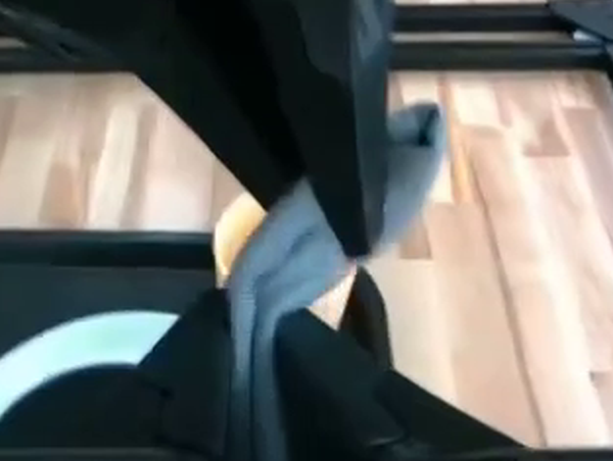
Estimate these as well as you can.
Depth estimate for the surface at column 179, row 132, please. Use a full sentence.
Along the camera's viewing axis, the surface at column 179, row 132 is 55.6 centimetres out.
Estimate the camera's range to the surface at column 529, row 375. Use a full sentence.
Measured from the camera, the surface at column 529, row 375 is 45.4 centimetres away.
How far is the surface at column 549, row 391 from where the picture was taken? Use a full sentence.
Relative to the camera, the surface at column 549, row 391 sits at a depth of 44.9 centimetres.
